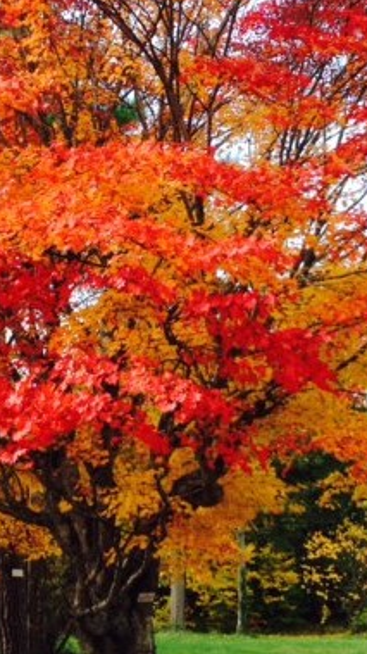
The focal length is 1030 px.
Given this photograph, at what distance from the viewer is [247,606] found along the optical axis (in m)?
30.5

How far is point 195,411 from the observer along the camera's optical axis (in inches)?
330

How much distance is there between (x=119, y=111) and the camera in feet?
40.8

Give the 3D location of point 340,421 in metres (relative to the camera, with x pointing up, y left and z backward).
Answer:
(-1.02, -1.69, -11.12)

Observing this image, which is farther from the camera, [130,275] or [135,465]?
[135,465]

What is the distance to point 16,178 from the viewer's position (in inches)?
362

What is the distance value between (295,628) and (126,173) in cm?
2789

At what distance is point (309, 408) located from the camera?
11363mm

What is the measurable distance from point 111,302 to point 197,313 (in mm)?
1558

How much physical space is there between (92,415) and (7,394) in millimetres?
1072

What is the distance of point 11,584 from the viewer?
17.2 meters

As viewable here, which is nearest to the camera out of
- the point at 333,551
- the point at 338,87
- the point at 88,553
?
the point at 338,87

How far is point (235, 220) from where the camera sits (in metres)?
9.43

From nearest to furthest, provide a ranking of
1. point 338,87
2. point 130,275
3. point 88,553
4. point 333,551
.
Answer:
point 130,275 < point 338,87 < point 88,553 < point 333,551

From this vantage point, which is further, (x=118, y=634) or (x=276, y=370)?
(x=118, y=634)

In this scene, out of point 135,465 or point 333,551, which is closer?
point 135,465

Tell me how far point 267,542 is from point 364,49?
82.5 feet

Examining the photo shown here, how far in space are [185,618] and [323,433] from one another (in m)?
21.2

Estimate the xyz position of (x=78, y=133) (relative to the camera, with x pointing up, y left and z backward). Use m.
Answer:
(2.14, 1.17, -11.29)

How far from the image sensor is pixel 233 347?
8861mm

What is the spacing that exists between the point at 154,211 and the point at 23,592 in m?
10.1

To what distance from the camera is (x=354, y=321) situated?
905cm

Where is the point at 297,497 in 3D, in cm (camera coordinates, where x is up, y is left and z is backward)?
(-555, -372, -3391)
